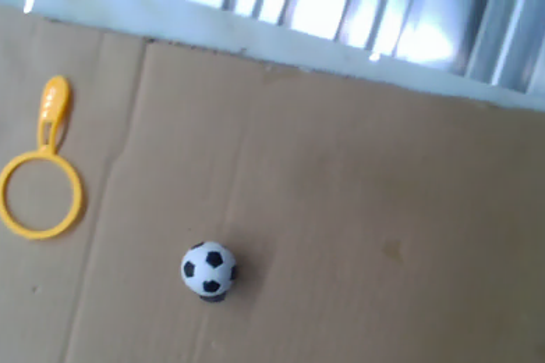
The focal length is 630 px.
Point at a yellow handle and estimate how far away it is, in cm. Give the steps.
Pixel: (57, 92)
Edges: (42, 151), (61, 75)
Size in pixels = √((61 - 42)² + (151 - 75)²) = 78 px
Real size ≈ 5.3 cm
Distance = focal length · real size / size in pixels = 630 · 5.3 / 78 = 42.8 cm
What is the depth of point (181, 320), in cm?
42.4
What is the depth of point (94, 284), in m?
0.431
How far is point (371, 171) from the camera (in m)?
0.410
